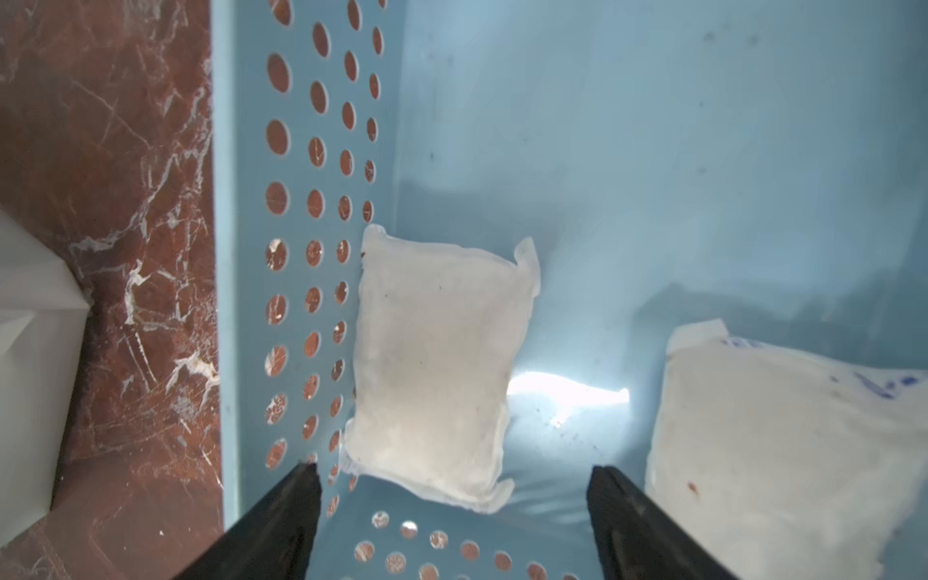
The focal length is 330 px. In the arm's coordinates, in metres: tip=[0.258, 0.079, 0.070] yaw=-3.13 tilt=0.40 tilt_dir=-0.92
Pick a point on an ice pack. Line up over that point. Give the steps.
Ice pack: at (436, 361)
Going straight down, the gripper lands at: (477, 417)
Error right in the image ≈ -0.017 m
Error up in the image ≈ 0.020 m
Image right, in the arm's axes = (cos(yaw), sin(yaw)) = (cos(-3.13), sin(-3.13)) = (-1.000, -0.012)
Image up, in the arm's axes = (-sin(yaw), cos(yaw)) = (0.012, -1.000)
Move = error right × image right + error up × image up = -0.017 × (-1.000, -0.012) + 0.020 × (0.012, -1.000) = (0.017, -0.020) m
Target = tip + move = (0.258, 0.079) + (0.017, -0.020) = (0.275, 0.059) m
Distance to move = √(0.017² + (-0.020)²) = 0.026 m
Already lined up (within 0.02 m)? 0.026 ≥ 0.02, so no
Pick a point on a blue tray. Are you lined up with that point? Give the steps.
Blue tray: at (652, 125)
Going straight down, the gripper lands at: (477, 417)
Error right in the image ≈ 0.061 m
Error up in the image ≈ 0.106 m
Image right, in the arm's axes = (cos(yaw), sin(yaw)) = (cos(-3.13), sin(-3.13)) = (-1.000, -0.012)
Image up, in the arm's axes = (-sin(yaw), cos(yaw)) = (0.012, -1.000)
Move = error right × image right + error up × image up = 0.061 × (-1.000, -0.012) + 0.106 × (0.012, -1.000) = (-0.060, -0.107) m
Target = tip + move = (0.258, 0.079) + (-0.060, -0.107) = (0.198, -0.028) m
Distance to move = √((-0.060)² + (-0.107)²) = 0.123 m
Lined up (within 0.02 m)? 0.123 ≥ 0.02, so no
